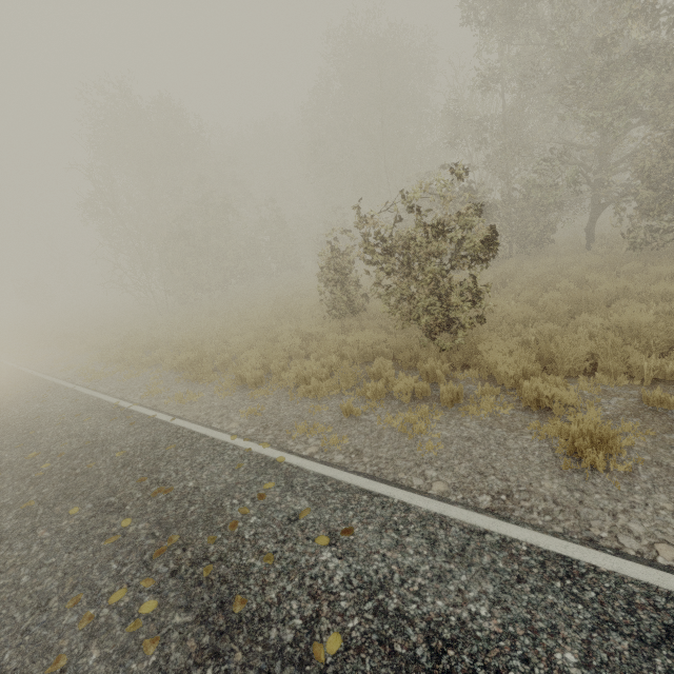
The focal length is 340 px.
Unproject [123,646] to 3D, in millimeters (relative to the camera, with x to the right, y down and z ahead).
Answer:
(-1744, 2528, 2756)

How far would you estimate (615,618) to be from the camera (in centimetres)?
239

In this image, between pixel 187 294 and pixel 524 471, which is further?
pixel 187 294

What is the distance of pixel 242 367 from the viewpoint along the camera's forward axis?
8.22 meters

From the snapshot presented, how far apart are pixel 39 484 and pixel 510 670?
6.56 metres

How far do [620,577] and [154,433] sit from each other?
678 cm

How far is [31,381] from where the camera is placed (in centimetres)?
1170

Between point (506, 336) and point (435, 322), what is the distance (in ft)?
7.09

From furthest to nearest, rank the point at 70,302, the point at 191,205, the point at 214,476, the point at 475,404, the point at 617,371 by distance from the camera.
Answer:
the point at 70,302 > the point at 191,205 > the point at 617,371 > the point at 475,404 > the point at 214,476

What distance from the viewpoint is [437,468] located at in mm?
4371

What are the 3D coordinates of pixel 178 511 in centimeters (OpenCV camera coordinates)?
(-197, 216, 418)

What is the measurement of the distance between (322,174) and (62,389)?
864 inches

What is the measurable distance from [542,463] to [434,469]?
1.29 m

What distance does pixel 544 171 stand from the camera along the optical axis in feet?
43.8

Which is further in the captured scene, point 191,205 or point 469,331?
point 191,205

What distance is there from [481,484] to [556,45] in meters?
13.0

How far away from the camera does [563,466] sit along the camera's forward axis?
391 cm

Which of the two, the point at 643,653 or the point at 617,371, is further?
the point at 617,371

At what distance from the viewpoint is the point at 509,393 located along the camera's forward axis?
5688 millimetres

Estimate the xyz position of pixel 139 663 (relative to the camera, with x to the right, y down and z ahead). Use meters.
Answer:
(-1.53, 2.53, 2.61)

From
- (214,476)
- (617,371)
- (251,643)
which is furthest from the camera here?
(617,371)

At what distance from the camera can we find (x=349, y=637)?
8.34 ft

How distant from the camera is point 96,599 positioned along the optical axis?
3.20 m
